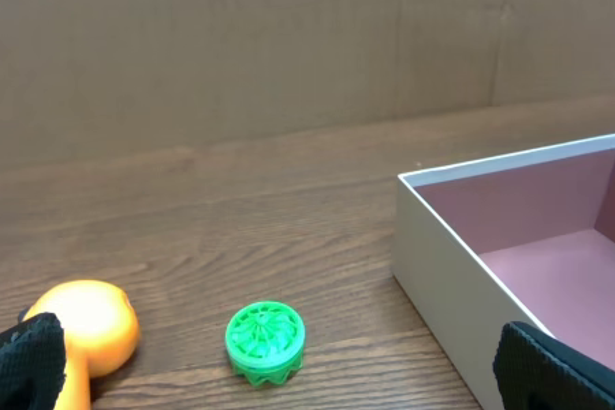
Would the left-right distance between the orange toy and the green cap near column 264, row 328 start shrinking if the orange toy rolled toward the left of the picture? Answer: no
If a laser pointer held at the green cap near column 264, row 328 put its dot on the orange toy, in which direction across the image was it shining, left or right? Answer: left
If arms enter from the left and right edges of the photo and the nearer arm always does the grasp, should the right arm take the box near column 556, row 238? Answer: yes
